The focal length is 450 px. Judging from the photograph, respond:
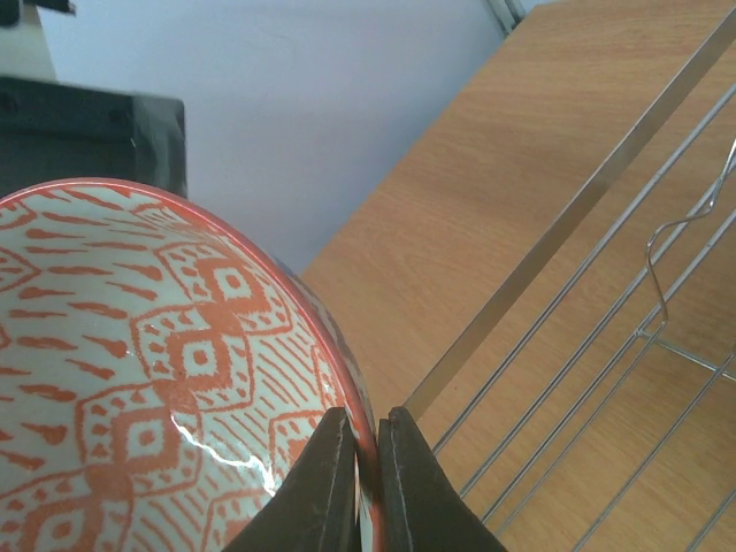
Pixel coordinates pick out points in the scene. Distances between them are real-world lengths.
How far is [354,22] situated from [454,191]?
0.816ft

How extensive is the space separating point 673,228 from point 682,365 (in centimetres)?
9.3

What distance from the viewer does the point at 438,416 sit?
315 mm

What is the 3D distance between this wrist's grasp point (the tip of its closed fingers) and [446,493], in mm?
38

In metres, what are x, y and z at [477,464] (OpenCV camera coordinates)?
(0.070, 0.118, 0.278)

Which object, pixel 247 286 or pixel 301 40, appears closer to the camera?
pixel 247 286

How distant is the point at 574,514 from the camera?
229mm

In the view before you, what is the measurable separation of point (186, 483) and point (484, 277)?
277mm

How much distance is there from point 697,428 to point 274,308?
8.65 inches

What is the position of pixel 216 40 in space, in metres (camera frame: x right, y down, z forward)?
(-0.157, -0.247, 0.477)

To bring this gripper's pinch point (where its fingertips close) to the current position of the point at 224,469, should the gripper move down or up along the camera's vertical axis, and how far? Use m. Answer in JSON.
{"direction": "down", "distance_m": 0.026}

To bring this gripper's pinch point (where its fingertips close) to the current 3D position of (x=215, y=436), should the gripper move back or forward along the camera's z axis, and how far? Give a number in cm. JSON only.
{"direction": "forward", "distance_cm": 4.3}

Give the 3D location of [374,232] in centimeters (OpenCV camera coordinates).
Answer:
(1.1, -4.4, 50.2)

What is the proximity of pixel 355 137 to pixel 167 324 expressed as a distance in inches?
19.23

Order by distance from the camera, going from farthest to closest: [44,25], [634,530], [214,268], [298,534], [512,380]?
[44,25], [512,380], [634,530], [214,268], [298,534]

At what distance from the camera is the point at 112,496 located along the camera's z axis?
135 mm

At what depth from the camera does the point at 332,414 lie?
0.287ft

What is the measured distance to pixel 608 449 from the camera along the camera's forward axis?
236mm

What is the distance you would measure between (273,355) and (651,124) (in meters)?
0.343

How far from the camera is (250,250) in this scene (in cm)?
9.7

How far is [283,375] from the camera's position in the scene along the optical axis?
0.420ft

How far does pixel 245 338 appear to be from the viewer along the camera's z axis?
5.13 inches

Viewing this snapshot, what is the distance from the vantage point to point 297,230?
1.944 feet

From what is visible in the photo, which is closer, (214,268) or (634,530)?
(214,268)

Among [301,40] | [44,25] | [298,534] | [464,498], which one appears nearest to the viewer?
[298,534]

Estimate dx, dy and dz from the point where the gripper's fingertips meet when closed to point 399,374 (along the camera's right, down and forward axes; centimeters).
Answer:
(2.7, 4.7, 26.6)

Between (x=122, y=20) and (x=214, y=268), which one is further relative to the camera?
(x=122, y=20)
